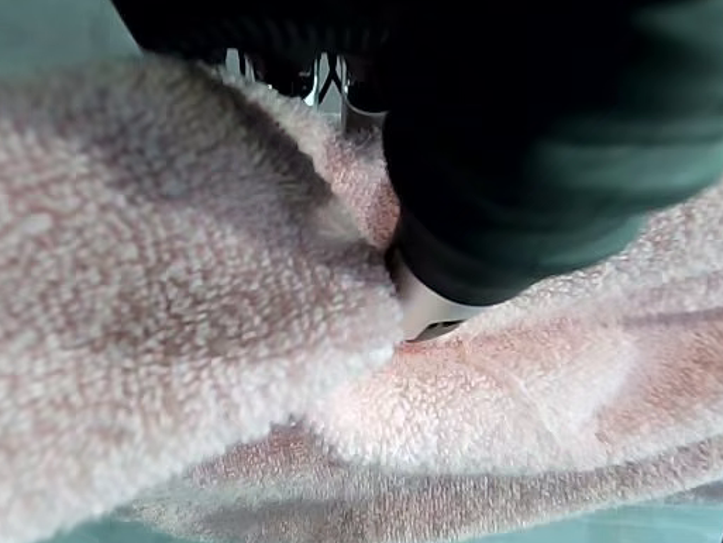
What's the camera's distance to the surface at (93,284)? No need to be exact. 5 inches
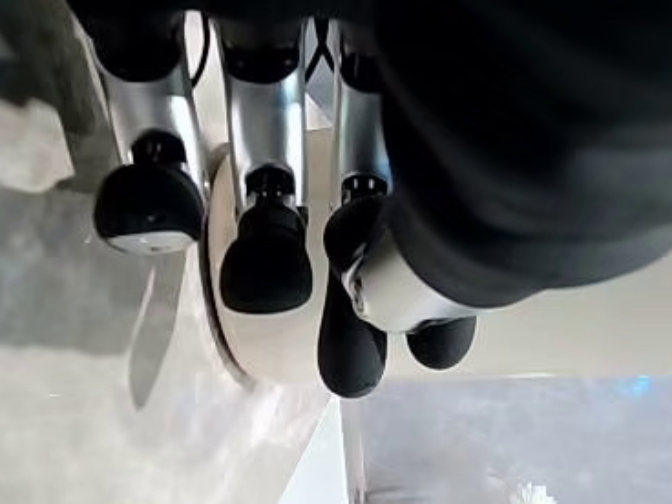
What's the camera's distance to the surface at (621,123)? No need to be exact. 2 inches
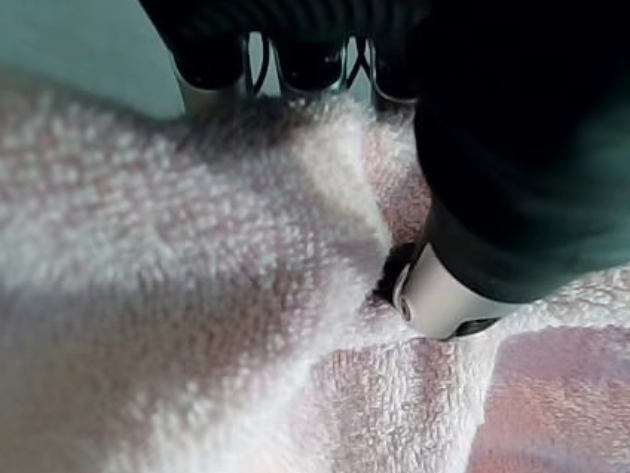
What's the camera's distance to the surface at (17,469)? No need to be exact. 5 inches
